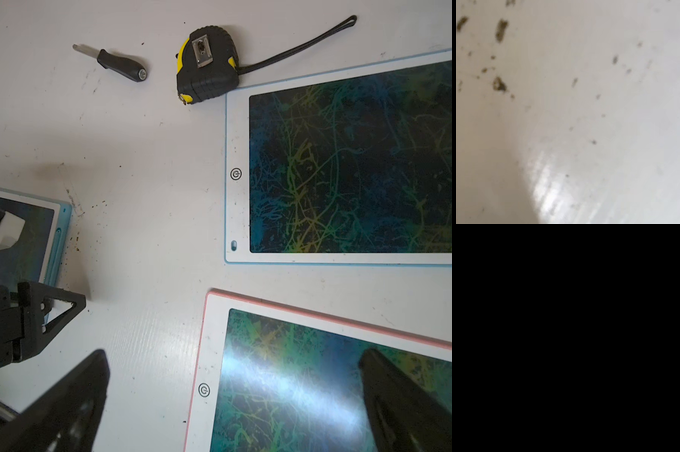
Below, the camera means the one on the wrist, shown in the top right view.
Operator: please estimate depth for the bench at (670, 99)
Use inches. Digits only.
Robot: 4.0
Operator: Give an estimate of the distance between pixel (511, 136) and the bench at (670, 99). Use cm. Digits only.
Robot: 5.0
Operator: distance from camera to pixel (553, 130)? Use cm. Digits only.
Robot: 9.1
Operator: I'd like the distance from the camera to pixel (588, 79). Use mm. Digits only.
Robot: 90
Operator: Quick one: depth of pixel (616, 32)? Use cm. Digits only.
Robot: 8.9
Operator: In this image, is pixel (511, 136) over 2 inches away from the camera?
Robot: Yes.
